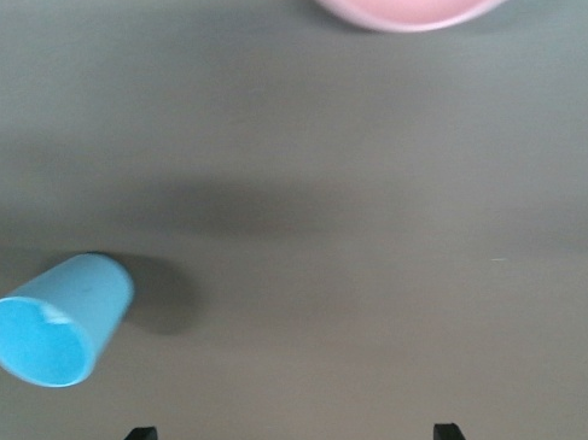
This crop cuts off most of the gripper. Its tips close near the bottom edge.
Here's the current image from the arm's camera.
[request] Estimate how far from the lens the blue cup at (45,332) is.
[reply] Along the camera's viewing axis, the blue cup at (45,332) is 35.1 centimetres out.
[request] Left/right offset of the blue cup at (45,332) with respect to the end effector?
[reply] The lateral move that lines the hand up with the blue cup at (45,332) is 20.2 centimetres left.
